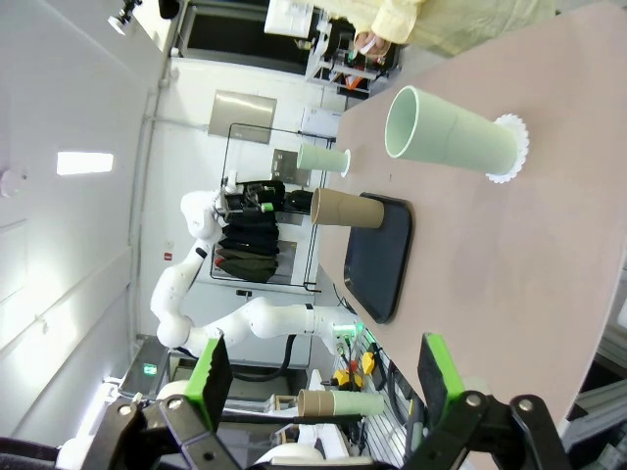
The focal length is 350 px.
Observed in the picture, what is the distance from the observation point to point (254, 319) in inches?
45.75

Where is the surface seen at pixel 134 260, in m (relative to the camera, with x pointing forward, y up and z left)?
(4.321, -0.186, 2.415)

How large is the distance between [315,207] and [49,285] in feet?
7.973

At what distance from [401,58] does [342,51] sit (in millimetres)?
545

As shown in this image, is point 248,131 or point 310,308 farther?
point 248,131

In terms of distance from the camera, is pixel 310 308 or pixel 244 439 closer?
pixel 310 308

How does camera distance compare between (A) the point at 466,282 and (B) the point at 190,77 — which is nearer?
(A) the point at 466,282

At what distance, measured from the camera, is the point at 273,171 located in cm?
446.8

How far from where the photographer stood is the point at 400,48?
9.462 ft

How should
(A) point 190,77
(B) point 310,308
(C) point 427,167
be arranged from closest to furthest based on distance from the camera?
(C) point 427,167
(B) point 310,308
(A) point 190,77

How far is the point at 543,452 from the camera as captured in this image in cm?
6.9

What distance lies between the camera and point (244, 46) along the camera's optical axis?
4.167 metres

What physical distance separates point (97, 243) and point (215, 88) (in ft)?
7.980

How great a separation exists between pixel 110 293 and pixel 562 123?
4.146 meters

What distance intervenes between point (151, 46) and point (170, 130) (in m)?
1.161

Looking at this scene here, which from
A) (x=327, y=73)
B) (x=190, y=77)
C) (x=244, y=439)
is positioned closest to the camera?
(x=244, y=439)

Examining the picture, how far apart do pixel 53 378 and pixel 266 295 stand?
2.980 meters

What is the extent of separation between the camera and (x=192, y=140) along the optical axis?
423.3 cm

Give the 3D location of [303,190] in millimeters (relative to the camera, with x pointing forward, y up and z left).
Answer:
(4501, 723, 160)

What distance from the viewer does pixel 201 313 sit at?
458.9 cm

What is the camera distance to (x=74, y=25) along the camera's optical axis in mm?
1686

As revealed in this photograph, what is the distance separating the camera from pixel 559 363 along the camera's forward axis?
29.5cm

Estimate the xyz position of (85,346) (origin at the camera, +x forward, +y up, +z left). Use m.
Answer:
(2.860, -0.966, 2.240)
